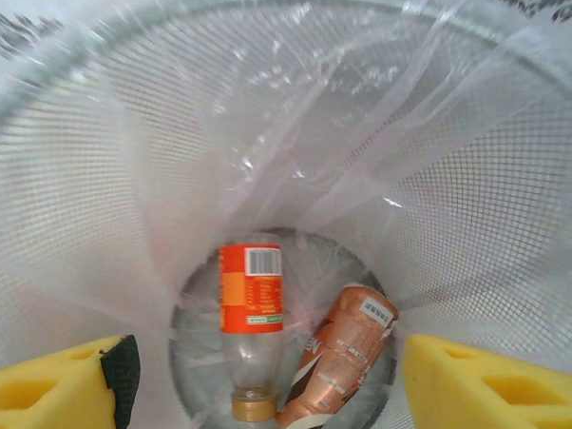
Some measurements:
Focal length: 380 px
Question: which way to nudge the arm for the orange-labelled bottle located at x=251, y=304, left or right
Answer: Left

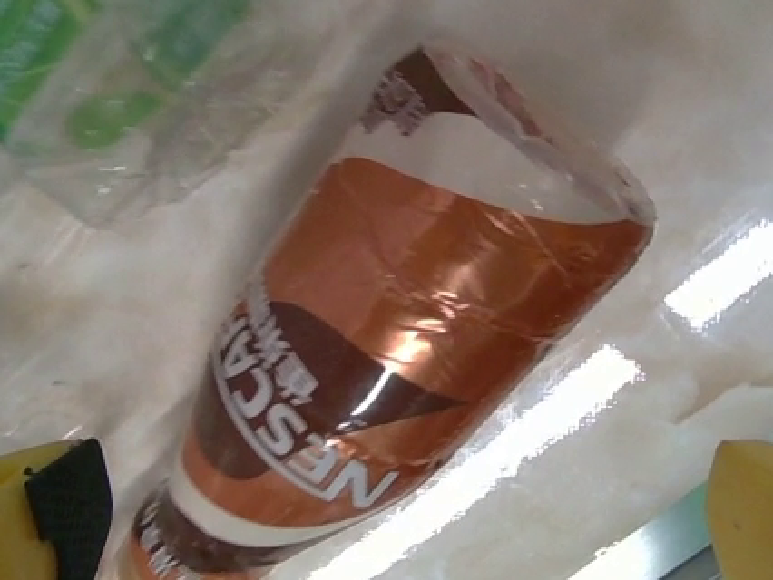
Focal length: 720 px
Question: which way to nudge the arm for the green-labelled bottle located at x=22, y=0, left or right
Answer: Left

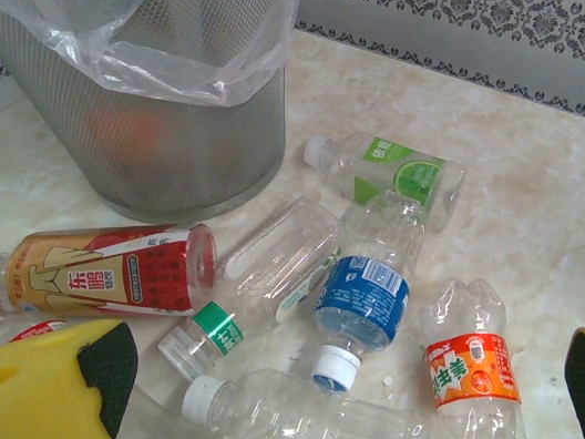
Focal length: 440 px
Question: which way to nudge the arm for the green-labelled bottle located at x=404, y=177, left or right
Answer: Right

